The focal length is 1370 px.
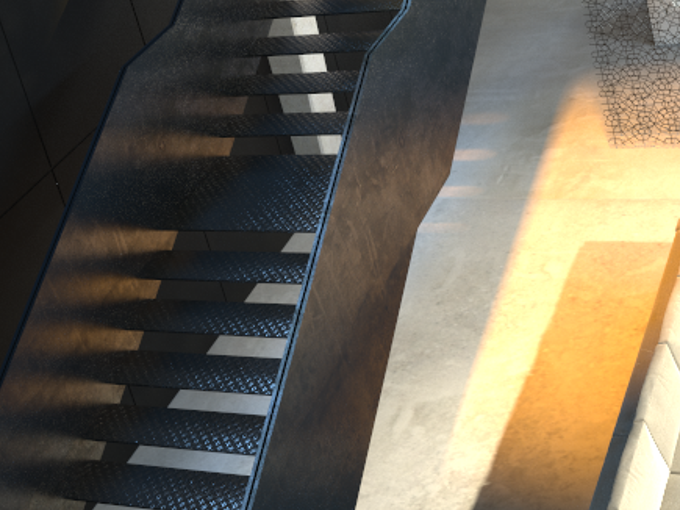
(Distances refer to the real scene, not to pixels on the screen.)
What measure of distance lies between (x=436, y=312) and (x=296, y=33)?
2699 mm

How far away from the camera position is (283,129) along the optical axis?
31.5ft

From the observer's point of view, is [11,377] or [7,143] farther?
[7,143]

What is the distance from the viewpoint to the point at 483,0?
9566 millimetres

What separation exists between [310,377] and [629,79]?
23.8ft

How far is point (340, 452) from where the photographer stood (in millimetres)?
7679

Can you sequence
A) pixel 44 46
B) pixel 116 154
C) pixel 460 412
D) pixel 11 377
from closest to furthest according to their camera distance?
pixel 11 377, pixel 116 154, pixel 44 46, pixel 460 412

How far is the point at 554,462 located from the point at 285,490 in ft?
9.04

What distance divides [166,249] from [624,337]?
3.39m

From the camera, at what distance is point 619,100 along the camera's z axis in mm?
13195

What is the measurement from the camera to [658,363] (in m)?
8.74

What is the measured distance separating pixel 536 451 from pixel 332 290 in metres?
2.57

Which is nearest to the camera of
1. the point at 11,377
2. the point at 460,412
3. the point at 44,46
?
the point at 11,377

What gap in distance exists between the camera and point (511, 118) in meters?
13.4

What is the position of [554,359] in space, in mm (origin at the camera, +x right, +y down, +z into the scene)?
(1538, 720, 10212)

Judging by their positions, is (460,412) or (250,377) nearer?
(250,377)

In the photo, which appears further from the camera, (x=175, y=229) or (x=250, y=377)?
(x=175, y=229)

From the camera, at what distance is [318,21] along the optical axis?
12.9 m

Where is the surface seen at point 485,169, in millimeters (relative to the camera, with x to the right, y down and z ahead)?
(1337, -776, 12726)

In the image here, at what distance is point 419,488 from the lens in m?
9.47

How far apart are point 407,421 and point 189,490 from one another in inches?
89.1

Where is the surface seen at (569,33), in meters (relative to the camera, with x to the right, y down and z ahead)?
(2.50, -2.36, 14.74)

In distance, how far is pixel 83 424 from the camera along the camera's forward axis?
852cm
